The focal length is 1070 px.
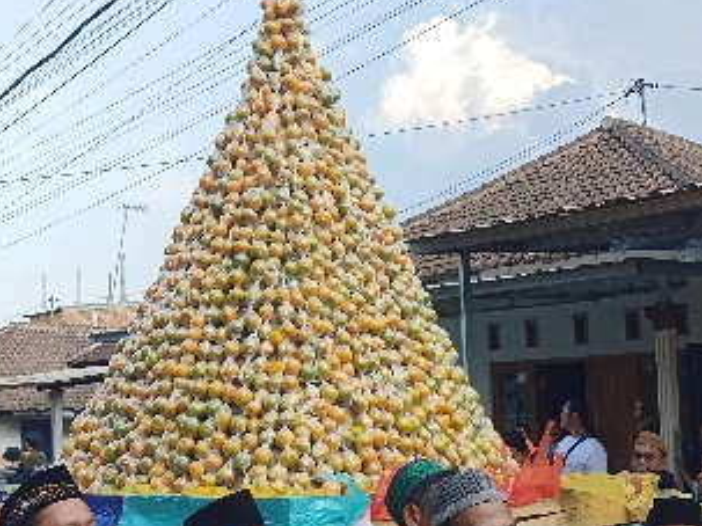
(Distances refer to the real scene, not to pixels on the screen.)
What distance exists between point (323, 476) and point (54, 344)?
92.4 ft

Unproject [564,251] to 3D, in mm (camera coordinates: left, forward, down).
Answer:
(-2236, 11167, -120)

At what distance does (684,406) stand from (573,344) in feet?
5.51

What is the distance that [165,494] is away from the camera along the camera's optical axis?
147 inches

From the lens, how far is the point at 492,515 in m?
2.39

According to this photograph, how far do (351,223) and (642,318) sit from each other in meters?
7.74

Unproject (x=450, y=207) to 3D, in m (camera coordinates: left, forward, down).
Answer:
(-1.35, 14.45, -0.75)

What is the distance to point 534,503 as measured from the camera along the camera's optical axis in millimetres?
3924

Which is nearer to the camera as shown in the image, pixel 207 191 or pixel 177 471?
pixel 177 471

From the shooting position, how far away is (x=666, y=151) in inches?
581

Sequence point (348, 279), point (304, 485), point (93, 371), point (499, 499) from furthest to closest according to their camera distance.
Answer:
point (93, 371)
point (348, 279)
point (304, 485)
point (499, 499)

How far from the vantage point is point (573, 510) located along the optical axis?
3.92 meters

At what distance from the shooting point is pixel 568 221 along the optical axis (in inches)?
362

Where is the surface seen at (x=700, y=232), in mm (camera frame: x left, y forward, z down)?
(-3303, 10033, -283)

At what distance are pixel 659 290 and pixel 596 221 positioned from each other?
237 centimetres

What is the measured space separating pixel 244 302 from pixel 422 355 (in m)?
0.87

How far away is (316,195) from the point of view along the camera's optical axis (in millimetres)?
4809

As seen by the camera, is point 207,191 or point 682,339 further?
point 682,339

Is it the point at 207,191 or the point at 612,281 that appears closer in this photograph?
the point at 207,191

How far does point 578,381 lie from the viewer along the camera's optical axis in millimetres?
12683

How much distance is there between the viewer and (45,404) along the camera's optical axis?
24.7m

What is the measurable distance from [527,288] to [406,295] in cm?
635

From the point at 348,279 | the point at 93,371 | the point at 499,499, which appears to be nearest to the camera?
the point at 499,499
